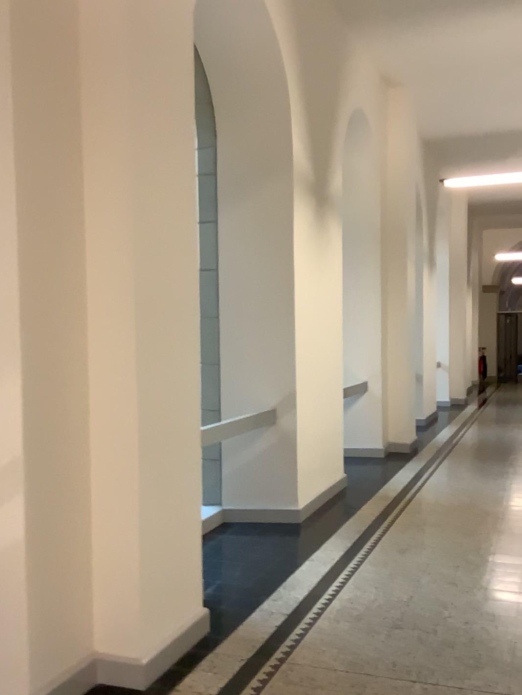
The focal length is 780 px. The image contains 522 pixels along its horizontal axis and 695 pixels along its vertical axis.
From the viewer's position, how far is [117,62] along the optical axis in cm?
338

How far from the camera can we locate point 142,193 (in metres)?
3.42

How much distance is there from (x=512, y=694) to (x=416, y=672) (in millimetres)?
429

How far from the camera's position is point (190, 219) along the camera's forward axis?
3919mm

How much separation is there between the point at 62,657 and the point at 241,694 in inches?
30.9

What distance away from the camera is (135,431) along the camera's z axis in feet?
11.2

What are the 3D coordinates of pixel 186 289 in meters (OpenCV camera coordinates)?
(-0.36, -0.28, 3.81)

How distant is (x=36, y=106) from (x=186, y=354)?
1313 mm

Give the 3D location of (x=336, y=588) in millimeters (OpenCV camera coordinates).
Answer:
(455, 1457, 4646)

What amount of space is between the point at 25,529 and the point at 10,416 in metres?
0.45

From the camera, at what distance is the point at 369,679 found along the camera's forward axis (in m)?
3.44

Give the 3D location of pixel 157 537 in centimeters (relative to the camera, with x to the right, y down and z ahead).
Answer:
(-47, 87, 353)

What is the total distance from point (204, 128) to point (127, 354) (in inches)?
52.6

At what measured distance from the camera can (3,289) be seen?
3077 mm

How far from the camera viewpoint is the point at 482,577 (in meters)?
4.77

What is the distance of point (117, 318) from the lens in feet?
11.2

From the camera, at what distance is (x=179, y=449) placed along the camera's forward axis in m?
3.76
